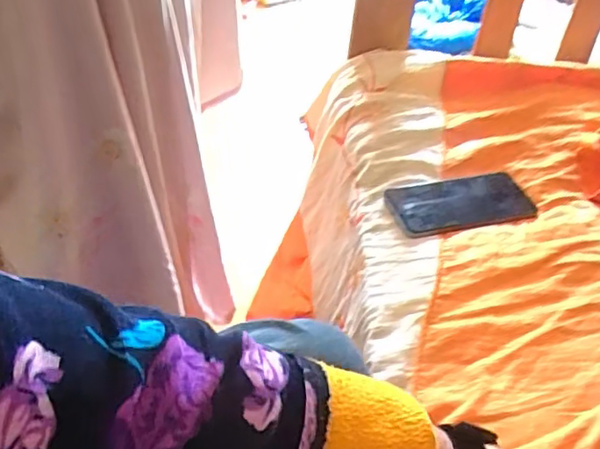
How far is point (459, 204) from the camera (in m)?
0.657
